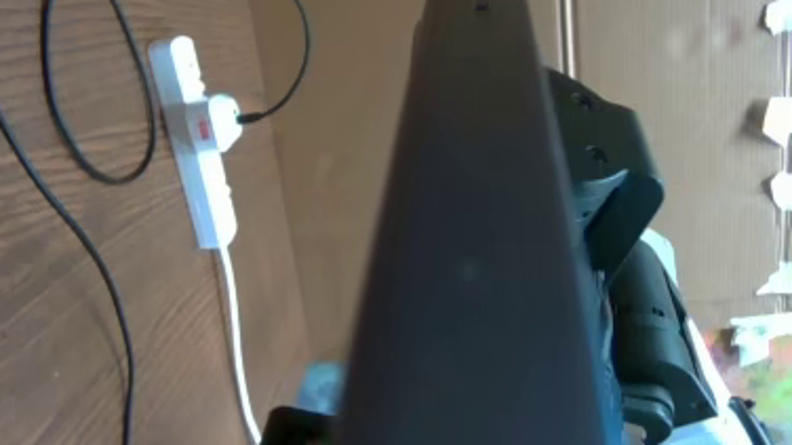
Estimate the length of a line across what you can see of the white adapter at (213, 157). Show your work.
Real size ≈ 20.2 cm
Endpoints: (180, 37), (234, 234)
Size in pixels = √((234 − 180)² + (234 − 37)²) = 204 px
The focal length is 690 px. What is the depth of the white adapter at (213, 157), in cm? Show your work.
Depth = focal length × real size / size in pixels = 690 × 20.2 / 204 = 68.3 cm
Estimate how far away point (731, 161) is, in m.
0.996
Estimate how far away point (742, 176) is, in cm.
100.2
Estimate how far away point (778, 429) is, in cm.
112.9
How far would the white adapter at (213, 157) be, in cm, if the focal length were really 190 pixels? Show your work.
Depth = focal length × real size / size in pixels = 190 × 20.2 / 204 = 18.8 cm
